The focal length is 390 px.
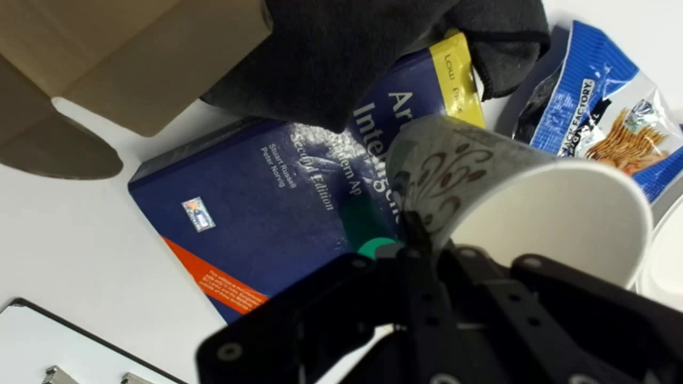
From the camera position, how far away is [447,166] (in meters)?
0.165

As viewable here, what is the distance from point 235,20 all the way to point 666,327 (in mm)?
211

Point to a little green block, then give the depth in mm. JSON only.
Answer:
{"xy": [365, 221], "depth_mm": 254}

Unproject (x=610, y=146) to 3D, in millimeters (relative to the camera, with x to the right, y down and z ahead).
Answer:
(225, -39, 332)

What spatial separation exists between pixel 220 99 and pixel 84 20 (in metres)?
0.075

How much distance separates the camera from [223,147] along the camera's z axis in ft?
0.832

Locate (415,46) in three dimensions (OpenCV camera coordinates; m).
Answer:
(0.047, -0.097, 0.257)

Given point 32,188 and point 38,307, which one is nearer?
point 32,188

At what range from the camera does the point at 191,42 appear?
193 millimetres

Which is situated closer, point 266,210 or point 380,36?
point 380,36

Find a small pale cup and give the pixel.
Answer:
(511, 197)

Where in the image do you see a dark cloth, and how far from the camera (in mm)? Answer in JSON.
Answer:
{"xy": [331, 63], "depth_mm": 213}

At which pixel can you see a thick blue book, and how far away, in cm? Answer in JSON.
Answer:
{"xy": [267, 224], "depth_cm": 28.0}

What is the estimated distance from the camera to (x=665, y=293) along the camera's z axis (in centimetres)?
45.7

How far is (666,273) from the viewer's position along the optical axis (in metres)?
0.443

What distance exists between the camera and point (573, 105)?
0.938 ft

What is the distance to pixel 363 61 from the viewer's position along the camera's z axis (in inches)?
8.29

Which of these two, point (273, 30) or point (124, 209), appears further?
point (124, 209)

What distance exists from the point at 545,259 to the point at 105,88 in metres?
0.191

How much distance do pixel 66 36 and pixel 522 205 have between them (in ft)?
0.735

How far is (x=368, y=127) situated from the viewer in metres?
0.263
